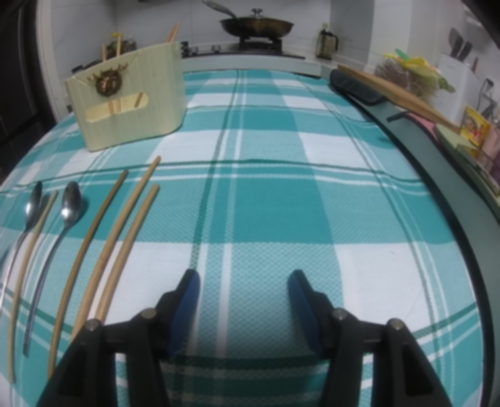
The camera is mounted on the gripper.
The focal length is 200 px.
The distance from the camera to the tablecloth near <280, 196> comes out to 17.2 cm.
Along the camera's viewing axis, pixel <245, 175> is 19.1 cm out.
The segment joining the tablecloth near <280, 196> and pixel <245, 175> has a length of 4.1 cm.
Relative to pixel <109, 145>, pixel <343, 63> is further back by 51.2 cm.
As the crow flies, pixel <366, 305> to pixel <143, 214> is 18.2 cm.
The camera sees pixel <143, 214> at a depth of 15.3 cm.
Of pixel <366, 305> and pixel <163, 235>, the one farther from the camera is pixel <163, 235>.
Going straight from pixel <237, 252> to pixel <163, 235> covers 5.8 cm.
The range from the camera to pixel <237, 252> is 13.5 cm.
